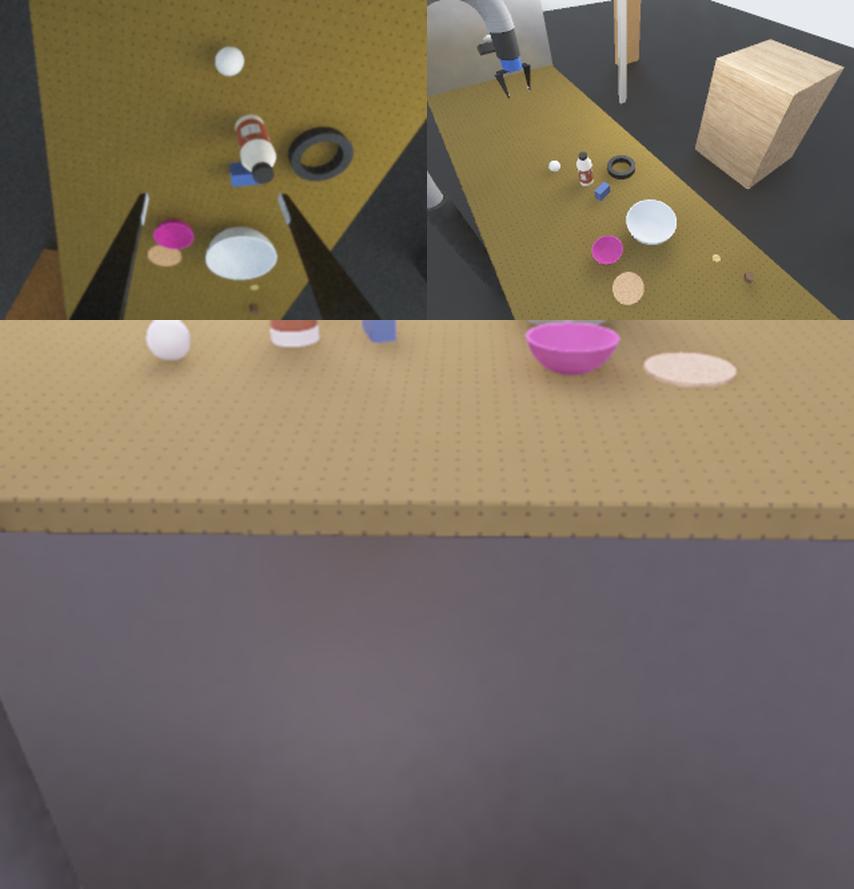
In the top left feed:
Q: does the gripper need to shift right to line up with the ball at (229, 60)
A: yes
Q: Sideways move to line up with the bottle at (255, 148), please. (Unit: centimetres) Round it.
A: 8 centimetres to the right
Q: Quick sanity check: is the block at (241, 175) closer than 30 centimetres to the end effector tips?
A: no
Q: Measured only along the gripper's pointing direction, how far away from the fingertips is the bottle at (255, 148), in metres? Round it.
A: around 0.24 metres
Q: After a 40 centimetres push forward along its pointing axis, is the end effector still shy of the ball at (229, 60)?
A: no
